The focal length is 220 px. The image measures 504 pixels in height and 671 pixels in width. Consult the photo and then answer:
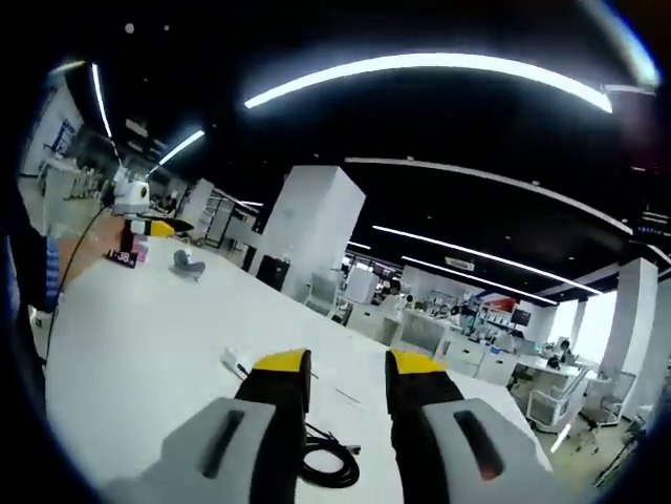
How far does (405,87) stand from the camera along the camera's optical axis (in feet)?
5.515

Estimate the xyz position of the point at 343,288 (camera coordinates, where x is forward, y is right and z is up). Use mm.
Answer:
(2821, -51, -423)

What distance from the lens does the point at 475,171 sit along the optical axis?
7.615 feet

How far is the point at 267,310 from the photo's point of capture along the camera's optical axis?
891 millimetres

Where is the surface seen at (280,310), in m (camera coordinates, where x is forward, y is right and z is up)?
(0.985, -0.314, -0.258)

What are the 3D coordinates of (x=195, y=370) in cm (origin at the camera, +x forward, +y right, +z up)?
(28.2, -26.7, -20.2)

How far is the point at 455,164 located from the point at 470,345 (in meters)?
2.220

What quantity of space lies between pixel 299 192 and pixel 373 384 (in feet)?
11.203

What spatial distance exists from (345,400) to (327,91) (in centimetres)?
274.2

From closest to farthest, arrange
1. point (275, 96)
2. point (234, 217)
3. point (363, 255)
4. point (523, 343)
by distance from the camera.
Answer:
point (275, 96)
point (523, 343)
point (363, 255)
point (234, 217)

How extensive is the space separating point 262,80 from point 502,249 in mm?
5172

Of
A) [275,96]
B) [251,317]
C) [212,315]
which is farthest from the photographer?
[275,96]

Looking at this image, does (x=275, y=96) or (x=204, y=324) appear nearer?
(x=204, y=324)

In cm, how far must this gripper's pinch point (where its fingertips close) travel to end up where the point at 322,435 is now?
26.9

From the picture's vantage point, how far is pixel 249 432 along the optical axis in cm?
4.6

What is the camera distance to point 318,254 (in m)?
3.372

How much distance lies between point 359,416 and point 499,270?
550.0cm

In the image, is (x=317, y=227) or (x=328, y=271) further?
(x=317, y=227)

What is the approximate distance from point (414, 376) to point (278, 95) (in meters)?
2.713

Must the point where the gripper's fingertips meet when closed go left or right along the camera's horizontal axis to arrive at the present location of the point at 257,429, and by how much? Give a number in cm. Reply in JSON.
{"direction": "left", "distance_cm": 3.9}

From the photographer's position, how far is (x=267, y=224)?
363.1 centimetres

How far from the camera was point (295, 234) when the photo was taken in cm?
327.4

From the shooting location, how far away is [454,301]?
4.602 metres

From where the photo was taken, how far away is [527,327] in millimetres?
3563

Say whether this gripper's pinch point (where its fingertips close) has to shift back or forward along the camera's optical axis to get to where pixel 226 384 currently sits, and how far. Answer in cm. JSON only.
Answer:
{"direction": "forward", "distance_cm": 16.6}

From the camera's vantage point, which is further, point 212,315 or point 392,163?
point 392,163

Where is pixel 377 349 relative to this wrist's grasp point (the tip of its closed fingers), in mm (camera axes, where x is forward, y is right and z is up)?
(792, 125, -363)
